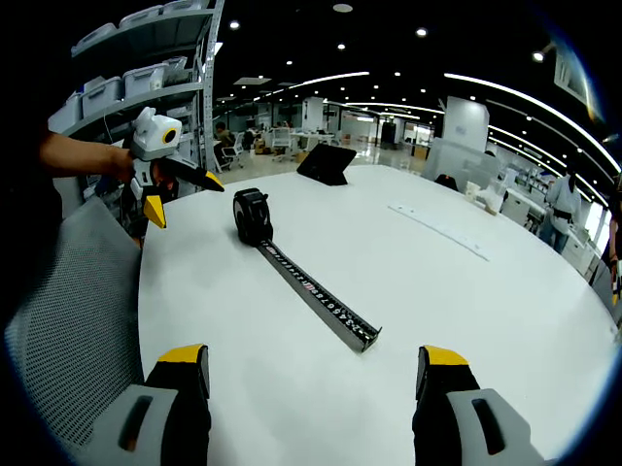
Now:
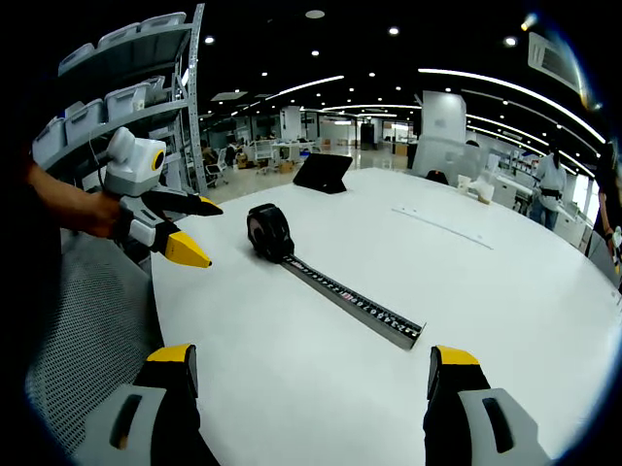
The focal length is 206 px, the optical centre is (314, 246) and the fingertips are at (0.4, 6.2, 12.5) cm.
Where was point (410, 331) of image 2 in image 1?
[363, 332]
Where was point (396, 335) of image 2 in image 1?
[348, 334]
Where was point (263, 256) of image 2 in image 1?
[244, 239]
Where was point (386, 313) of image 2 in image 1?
[343, 309]
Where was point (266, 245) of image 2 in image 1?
[245, 227]
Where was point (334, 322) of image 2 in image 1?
[293, 312]
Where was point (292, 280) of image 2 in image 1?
[263, 264]
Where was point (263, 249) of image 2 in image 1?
[243, 232]
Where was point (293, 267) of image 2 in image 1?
[267, 252]
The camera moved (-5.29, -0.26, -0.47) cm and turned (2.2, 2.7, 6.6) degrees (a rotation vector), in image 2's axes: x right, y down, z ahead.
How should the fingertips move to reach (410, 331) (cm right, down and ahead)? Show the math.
Match in image 1: (363, 332)
Lens distortion: too large to triangulate
Depth by eye ≈ 19.2 cm
Right of the camera ≈ 10.3 cm
Down from the camera ≈ 9.1 cm
Offset = (right, down, depth) − fingertips = (10.3, 9.1, 19.2) − (0.4, 6.2, 12.5) = (9.9, 2.9, 6.7) cm
Would closing now pinch that exact spot? no
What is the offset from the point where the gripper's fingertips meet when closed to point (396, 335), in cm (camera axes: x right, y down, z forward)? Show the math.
Match in image 1: (348, 334)
Lens distortion: too large to triangulate
Depth by eye ≈ 20.0 cm
Right of the camera ≈ 9.0 cm
Down from the camera ≈ 9.8 cm
Offset = (right, down, depth) − fingertips = (9.0, 9.8, 20.0) − (0.4, 6.2, 12.5) = (8.6, 3.6, 7.5) cm
Would closing now pinch that exact spot? no
